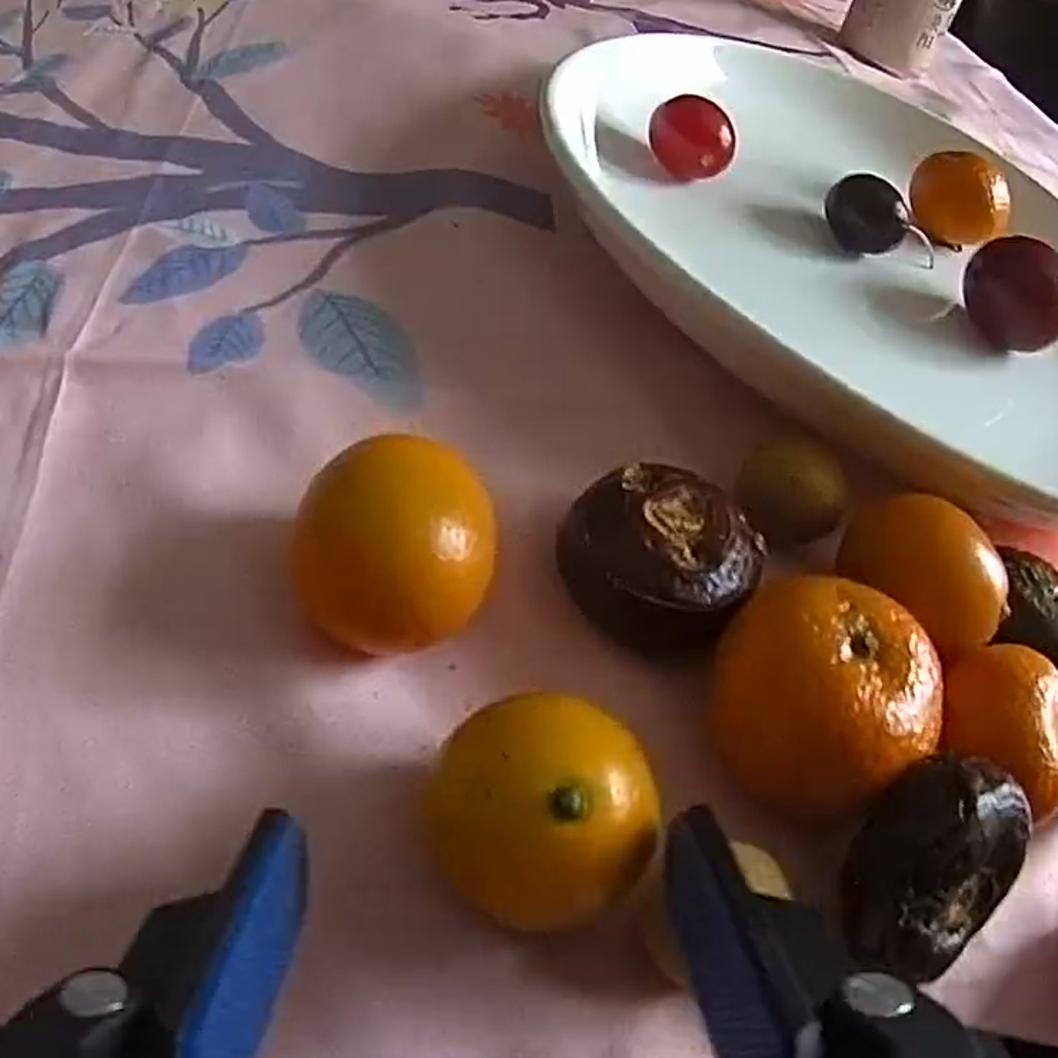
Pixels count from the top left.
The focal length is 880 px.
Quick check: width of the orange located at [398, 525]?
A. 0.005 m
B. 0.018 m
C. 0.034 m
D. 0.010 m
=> C
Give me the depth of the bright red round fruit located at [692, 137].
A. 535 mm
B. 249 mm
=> B
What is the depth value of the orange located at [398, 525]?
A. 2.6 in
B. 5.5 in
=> B
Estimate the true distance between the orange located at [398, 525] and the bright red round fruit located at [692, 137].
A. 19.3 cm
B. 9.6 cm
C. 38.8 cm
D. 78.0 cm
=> A
